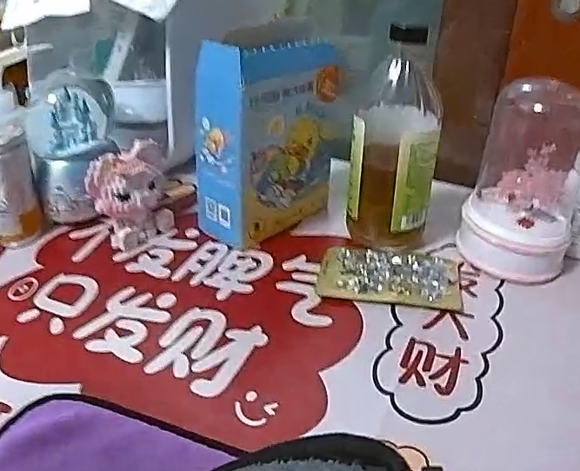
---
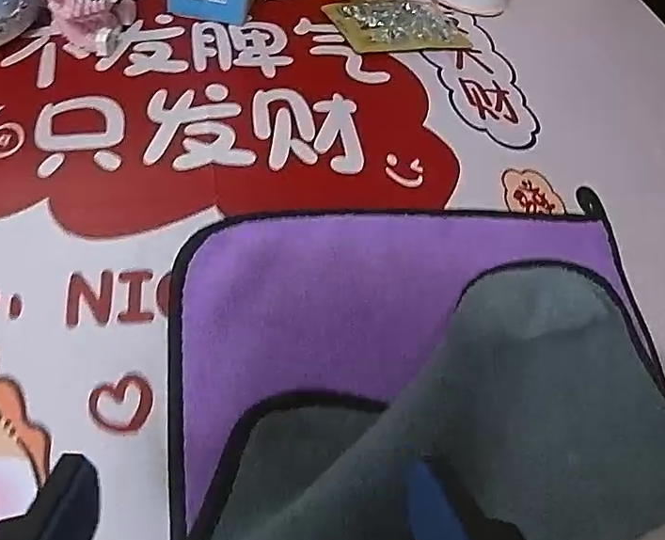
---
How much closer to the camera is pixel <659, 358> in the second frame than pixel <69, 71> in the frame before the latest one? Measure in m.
0.156 m
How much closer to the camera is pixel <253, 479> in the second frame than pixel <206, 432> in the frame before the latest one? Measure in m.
0.076 m
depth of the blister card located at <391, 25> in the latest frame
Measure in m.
About 0.452 m
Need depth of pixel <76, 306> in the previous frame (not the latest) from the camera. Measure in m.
About 0.410 m
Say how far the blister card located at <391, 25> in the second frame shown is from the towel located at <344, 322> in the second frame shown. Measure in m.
About 0.285 m
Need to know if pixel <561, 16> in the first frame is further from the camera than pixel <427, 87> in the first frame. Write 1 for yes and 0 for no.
1
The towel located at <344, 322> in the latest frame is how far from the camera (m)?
About 0.290 m
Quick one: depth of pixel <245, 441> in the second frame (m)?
About 0.236 m
